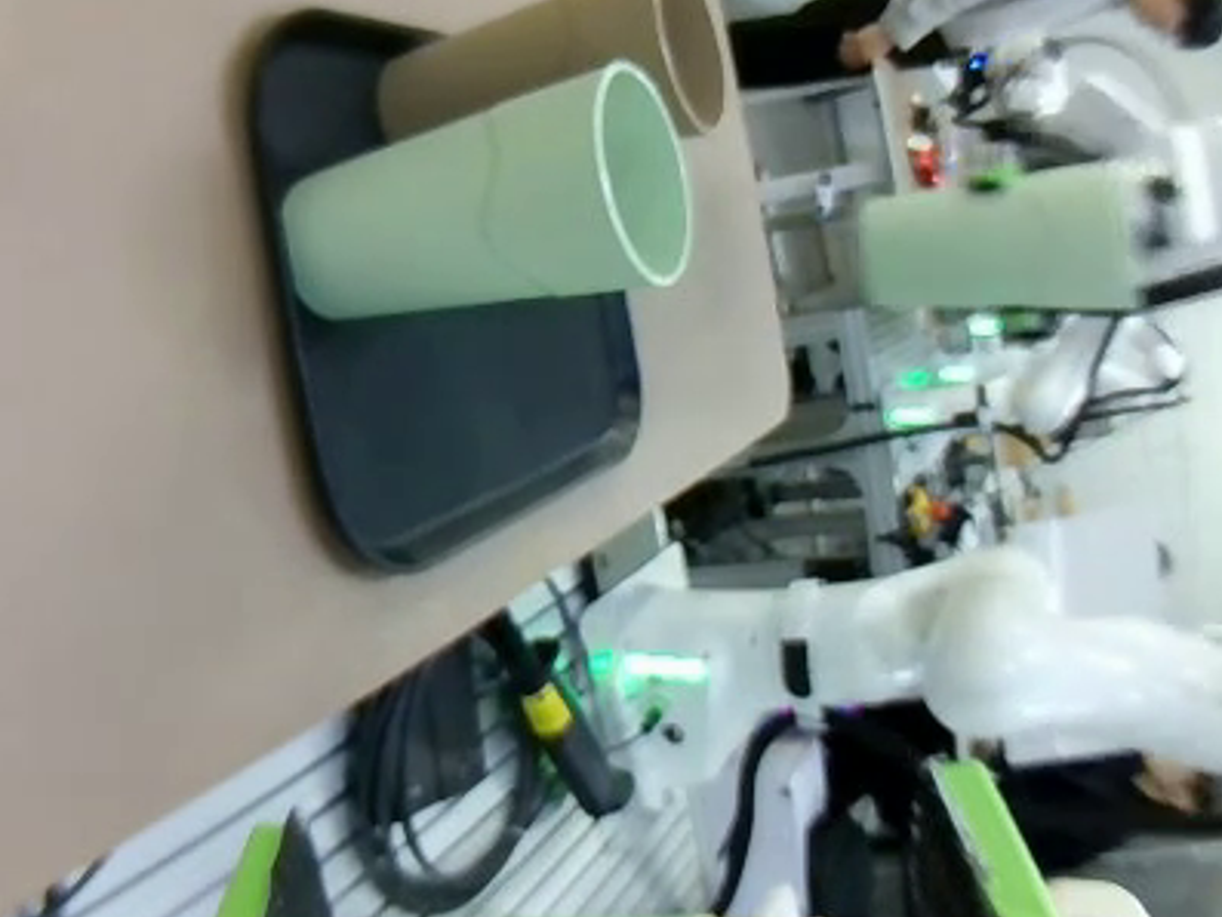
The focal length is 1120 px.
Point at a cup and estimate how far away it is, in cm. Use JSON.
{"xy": [552, 192], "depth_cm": 39.2}
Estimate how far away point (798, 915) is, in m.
1.18
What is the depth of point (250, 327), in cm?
44.6
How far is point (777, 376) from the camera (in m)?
1.09
